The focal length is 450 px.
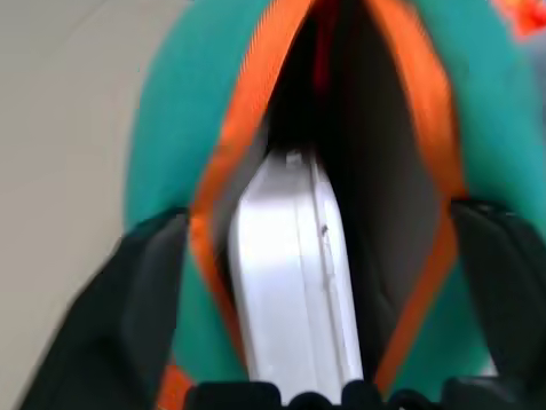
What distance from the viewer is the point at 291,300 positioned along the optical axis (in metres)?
0.14

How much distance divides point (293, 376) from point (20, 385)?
211 mm

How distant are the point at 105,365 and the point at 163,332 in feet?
0.07

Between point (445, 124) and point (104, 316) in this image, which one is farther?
point (445, 124)

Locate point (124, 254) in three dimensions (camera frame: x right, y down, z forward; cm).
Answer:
(-3.1, 1.0, 9.5)

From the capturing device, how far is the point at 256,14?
0.13 meters

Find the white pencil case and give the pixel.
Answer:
[292,269]

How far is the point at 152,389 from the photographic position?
89mm

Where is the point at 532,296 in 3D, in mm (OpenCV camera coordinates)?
(45, 16, 76)

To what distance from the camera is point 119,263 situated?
9.3 cm

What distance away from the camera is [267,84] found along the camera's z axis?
124 millimetres

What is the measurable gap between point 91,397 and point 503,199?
9.6cm

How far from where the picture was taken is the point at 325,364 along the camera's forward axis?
0.438 ft

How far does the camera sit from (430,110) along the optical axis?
0.11 metres

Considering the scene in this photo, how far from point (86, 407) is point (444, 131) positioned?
97 mm

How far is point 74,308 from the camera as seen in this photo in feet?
0.27

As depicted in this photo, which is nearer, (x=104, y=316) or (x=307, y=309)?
(x=104, y=316)
